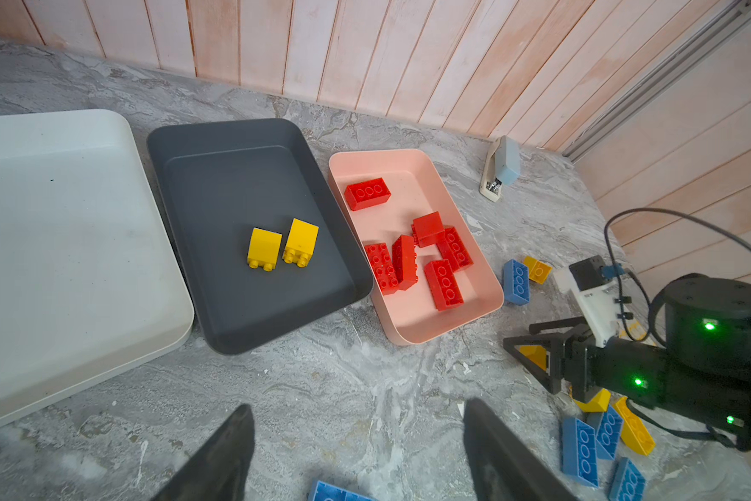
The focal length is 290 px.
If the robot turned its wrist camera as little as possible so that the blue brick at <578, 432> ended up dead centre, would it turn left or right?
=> right
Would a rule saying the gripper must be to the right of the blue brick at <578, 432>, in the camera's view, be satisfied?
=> no
